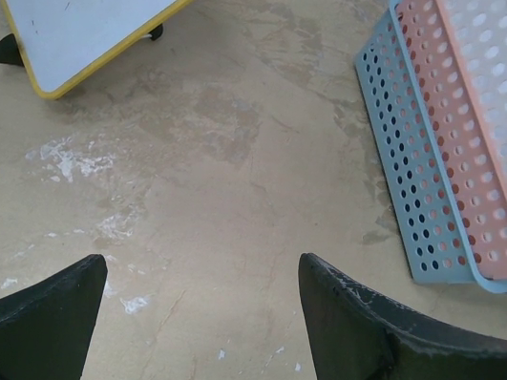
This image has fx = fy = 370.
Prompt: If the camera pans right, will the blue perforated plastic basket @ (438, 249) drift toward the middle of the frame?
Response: Yes.

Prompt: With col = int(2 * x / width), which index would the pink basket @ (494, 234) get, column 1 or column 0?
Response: Column 1.

